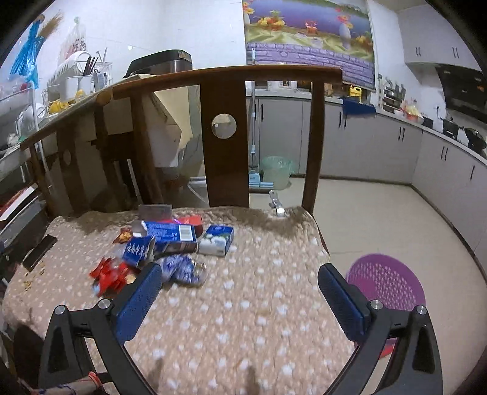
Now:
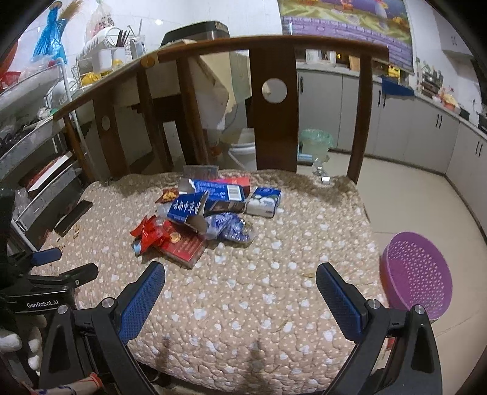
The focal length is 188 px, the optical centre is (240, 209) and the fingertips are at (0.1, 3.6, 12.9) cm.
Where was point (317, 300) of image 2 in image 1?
[272, 336]
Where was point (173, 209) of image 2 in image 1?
[127, 252]
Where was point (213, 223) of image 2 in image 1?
[165, 266]
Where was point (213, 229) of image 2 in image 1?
[165, 272]
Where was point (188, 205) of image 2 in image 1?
[139, 249]
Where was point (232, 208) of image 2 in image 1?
[184, 248]
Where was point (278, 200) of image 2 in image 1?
[230, 238]
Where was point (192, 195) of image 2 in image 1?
[143, 239]
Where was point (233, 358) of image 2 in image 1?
[195, 394]
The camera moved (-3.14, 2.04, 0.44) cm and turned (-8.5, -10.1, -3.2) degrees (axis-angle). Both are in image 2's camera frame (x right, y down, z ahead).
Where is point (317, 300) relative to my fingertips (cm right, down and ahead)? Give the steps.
Match in image 1: (272, 336)
Lens distortion: too large to triangulate
Estimated depth ≈ 21.8 cm
Right of the camera ≈ 10.5 cm
Down from the camera ≈ 12.4 cm
From the fingertips = (right, down, depth) - fingertips = (10.5, 12.4, 21.8) - (0.1, 3.6, 12.9) = (10.4, 8.8, 8.9) cm
Between the fingers? no
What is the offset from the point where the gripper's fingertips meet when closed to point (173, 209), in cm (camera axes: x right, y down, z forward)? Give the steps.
Match in image 1: (127, 252)
Lens distortion: too large to triangulate
Estimated depth ≈ 31.4 cm
Right of the camera ≈ -11.7 cm
Down from the camera ≈ 0.0 cm
From the fingertips = (right, down, depth) - fingertips = (-11.7, 0.0, 31.4) - (0.1, 3.6, 12.9) = (-11.8, -3.6, 18.5) cm
Between the fingers? no
